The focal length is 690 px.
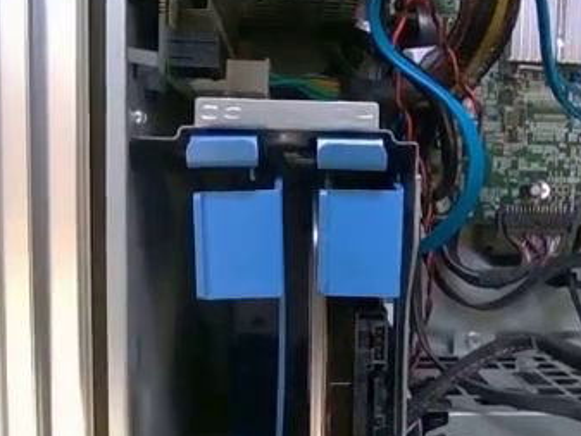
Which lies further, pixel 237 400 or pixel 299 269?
pixel 237 400

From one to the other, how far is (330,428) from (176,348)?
82 millimetres

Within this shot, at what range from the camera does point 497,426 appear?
0.740 ft

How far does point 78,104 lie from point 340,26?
0.125 m

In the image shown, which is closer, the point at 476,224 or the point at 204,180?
the point at 204,180

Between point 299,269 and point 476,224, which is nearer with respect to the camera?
point 299,269

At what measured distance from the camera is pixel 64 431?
1.053 ft

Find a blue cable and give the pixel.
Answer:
(461,118)

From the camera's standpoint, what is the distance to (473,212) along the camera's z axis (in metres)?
0.302

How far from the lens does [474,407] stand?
230 mm

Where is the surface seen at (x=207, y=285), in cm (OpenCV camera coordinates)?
(-2.0, 1.6, 16.6)

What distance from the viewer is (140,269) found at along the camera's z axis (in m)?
0.171

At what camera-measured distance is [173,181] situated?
194mm

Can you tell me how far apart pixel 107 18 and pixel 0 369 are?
0.733 feet

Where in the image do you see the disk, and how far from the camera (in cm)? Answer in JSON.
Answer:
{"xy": [361, 236], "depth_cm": 16.6}

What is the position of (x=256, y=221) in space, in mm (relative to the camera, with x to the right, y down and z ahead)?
(-8, 1, 167)

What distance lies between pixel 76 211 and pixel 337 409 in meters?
0.190

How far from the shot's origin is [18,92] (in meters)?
0.319

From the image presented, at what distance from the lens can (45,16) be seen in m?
0.319
